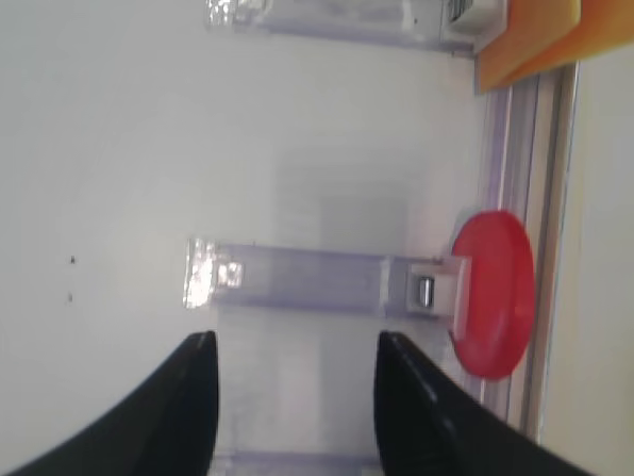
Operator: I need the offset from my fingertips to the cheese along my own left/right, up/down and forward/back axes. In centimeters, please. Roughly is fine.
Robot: Right: 11cm, then up: 6cm, then forward: 15cm
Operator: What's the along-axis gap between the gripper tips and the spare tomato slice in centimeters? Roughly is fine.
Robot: 11cm
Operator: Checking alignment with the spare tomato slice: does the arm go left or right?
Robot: Right
